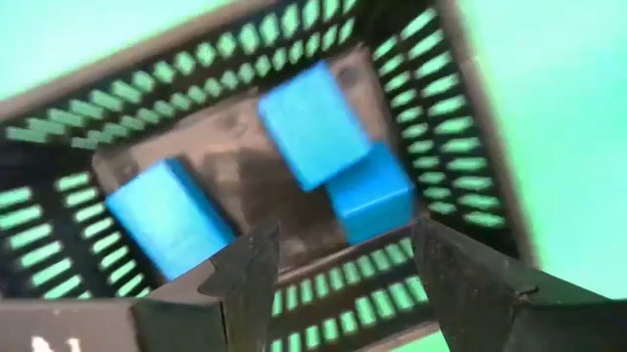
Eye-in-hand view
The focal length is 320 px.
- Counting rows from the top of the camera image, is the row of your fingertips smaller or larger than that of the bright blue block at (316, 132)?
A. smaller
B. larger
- B
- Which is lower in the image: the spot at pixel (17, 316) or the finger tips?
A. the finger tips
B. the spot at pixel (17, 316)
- B
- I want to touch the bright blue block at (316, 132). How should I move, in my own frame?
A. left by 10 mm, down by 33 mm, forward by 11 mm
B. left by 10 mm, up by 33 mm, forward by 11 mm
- B
